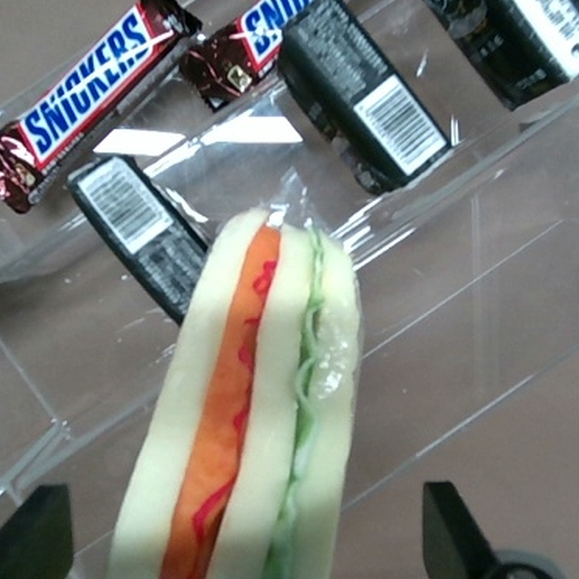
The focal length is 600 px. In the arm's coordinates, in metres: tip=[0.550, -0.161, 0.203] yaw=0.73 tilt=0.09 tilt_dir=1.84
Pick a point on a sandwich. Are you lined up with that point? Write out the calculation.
Sandwich: pixel (223, 545)
Going straight down, the gripper lands at: (252, 488)
Gap right in the image ≈ -0.006 m
Gap up in the image ≈ -0.005 m
Image right, in the arm's axes = (cos(yaw), sin(yaw)) = (cos(0.73), sin(0.73)) = (0.745, 0.667)
Image up, in the arm's axes = (-sin(yaw), cos(yaw)) = (-0.667, 0.745)
Move = gap right × image right + gap up × image up = -0.006 × (0.745, 0.667) + (-0.005) × (-0.667, 0.745) = (-0.001, -0.008) m
Target = tip + move = (0.550, -0.161) + (-0.001, -0.008) = (0.549, -0.169) m
Distance to move = √((-0.001)² + (-0.008)²) = 0.008 m
Lined up (within 0.02 m)? 0.008 < 0.02, so yes
